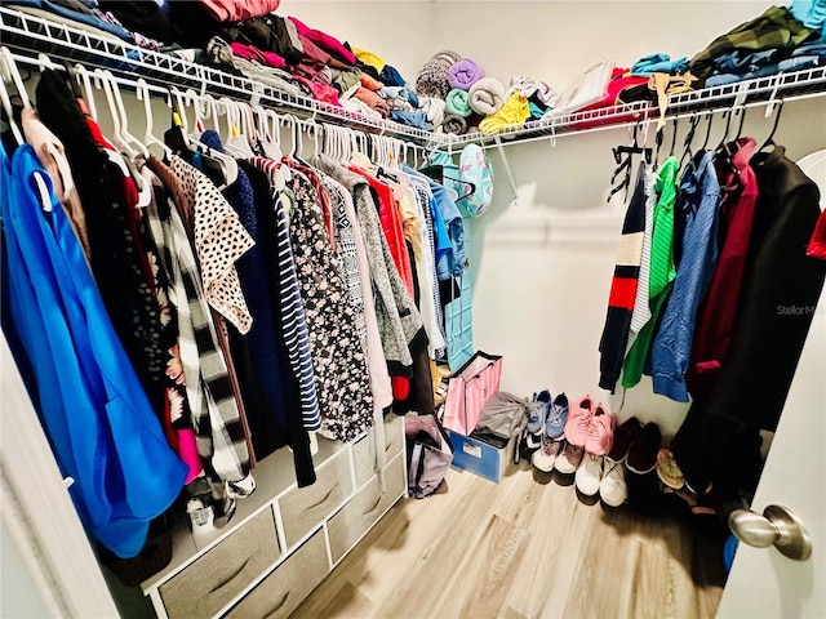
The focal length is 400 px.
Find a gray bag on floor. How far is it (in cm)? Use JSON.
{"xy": [426, 454], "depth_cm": 158.4}
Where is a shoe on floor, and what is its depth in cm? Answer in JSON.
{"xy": [613, 484], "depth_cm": 141.3}
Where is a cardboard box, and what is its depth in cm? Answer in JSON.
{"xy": [483, 454], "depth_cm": 159.0}
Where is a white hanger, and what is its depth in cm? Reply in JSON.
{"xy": [204, 148], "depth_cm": 80.8}
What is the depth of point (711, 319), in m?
1.02
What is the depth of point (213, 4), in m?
0.92
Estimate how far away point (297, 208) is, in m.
0.85
